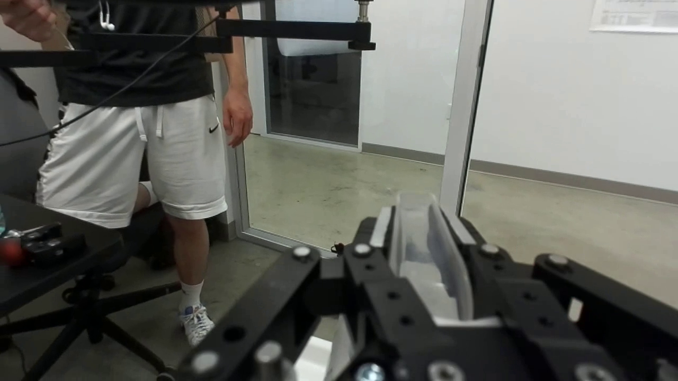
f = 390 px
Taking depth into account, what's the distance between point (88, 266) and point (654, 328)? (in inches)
roughly 19.5 inches
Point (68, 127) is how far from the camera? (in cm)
91.1 centimetres or so.
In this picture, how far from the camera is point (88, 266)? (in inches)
It's about 17.1 inches away.
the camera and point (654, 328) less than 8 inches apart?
yep
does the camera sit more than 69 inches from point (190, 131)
nope
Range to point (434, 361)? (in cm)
7.2 centimetres, roughly.
